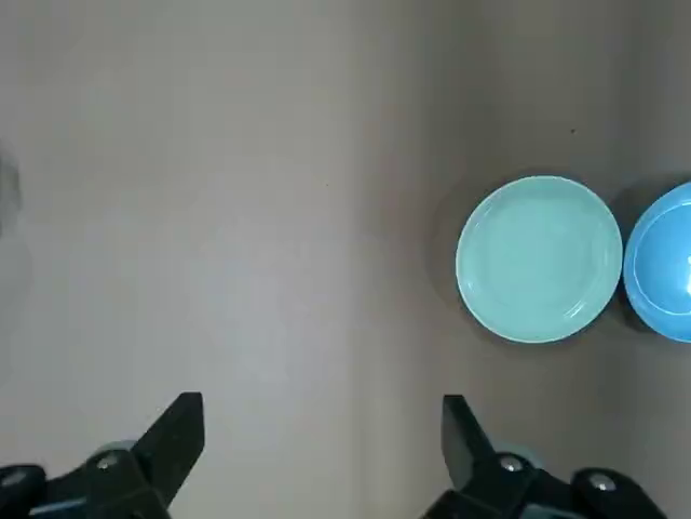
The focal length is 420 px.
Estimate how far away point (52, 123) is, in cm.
49.3
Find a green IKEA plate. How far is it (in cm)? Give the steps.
Pixel: (540, 257)
Edge pixels: (539, 175), (539, 343)
Size in the image = 343 - 175 = 168 px
Physical size: about 20.3 cm
Distance = focal length * physical size / size in the image = 420 * 20.3 / 168 = 50.8 cm
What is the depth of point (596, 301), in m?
0.511
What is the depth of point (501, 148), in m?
0.500
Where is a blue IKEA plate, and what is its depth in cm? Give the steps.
Pixel: (665, 262)
Edge pixels: (656, 199), (656, 332)
Size in the image = 332 - 199 = 133 px
Physical size: about 16.1 cm
Distance = focal length * physical size / size in the image = 420 * 16.1 / 133 = 50.8 cm
